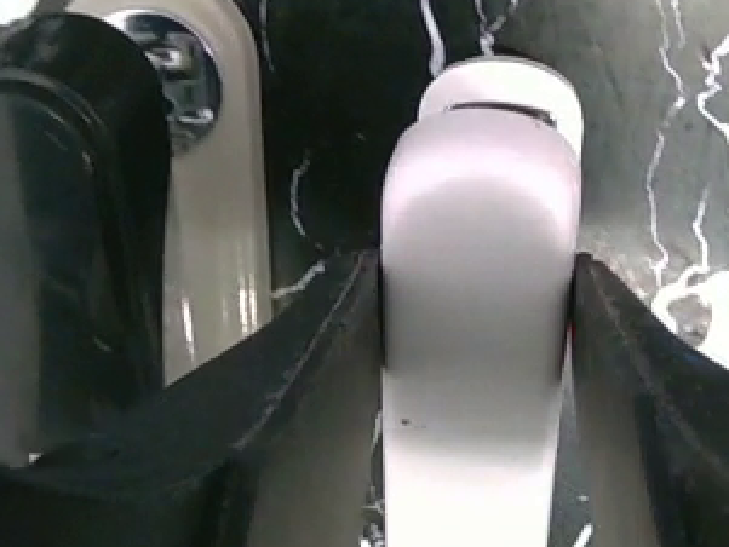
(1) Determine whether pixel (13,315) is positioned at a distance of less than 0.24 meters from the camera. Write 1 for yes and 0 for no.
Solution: 1
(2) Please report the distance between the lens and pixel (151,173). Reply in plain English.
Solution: 0.146 meters or so.
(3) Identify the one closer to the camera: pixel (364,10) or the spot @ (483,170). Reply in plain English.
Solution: That's the spot @ (483,170).
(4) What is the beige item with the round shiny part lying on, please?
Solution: A dark surface with white veins
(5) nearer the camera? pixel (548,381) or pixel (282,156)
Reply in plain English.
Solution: I'd say pixel (548,381).
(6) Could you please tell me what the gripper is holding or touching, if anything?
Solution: A long white object with rounded ends
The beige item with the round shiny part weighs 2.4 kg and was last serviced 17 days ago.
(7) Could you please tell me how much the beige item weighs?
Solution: The beige item weighs 2.4 kg.
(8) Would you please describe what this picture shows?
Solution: Two dark gripper fingers close around a long, rounded white object above a dark surface with white marble-like veins, with a beige item bearing a round shiny metal part at the left.
